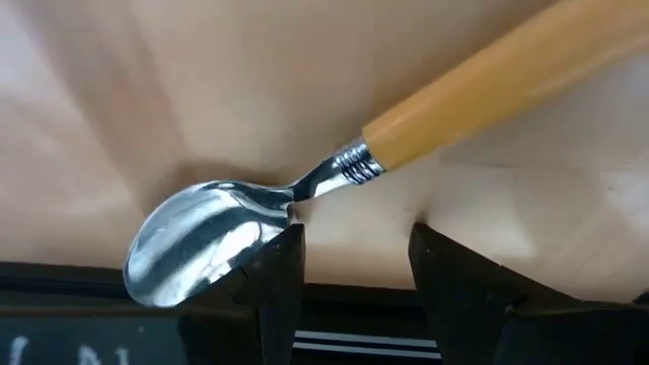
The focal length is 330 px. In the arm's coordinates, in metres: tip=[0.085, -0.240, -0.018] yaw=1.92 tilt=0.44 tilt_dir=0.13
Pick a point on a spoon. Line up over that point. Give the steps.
Spoon: pixel (304, 184)
Where the gripper would land: (358, 218)
Gap right in the picture ≈ -0.018 m
Gap up in the picture ≈ 0.017 m
Picture right, in the arm's axes = (cos(yaw), sin(yaw)) = (cos(1.92), sin(1.92)) = (-0.342, 0.940)
Picture up, in the arm's axes = (-sin(yaw), cos(yaw)) = (-0.940, -0.342)
Move = gap right × picture right + gap up × picture up = -0.018 × (-0.342, 0.940) + 0.017 × (-0.940, -0.342) = (-0.010, -0.023) m
Goal = tip + move = (0.085, -0.240) + (-0.010, -0.023) = (0.075, -0.263) m
Length of the move = √((-0.010)² + (-0.023)²) = 0.025 m
Lined up already (within 0.02 m)? 0.025 ≥ 0.02, so no
